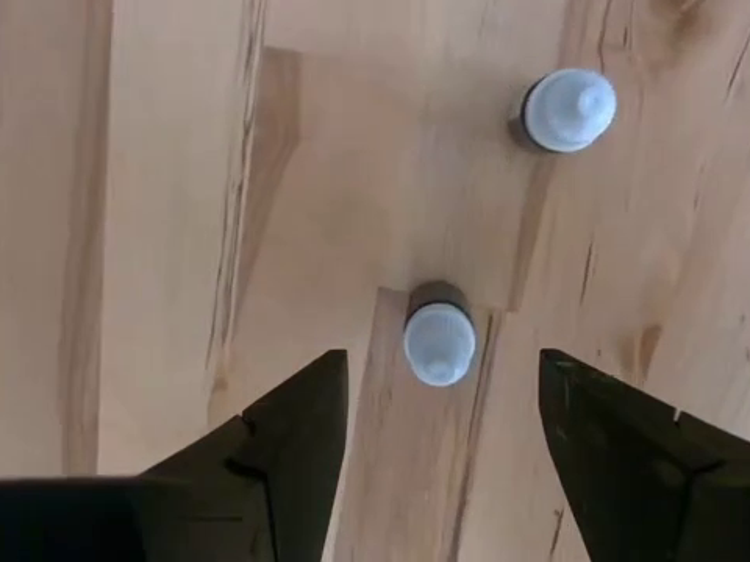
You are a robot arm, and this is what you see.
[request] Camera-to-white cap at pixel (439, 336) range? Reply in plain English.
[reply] About 127 mm.
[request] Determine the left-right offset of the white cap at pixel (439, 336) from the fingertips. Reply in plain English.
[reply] Probably 1 mm to the left.
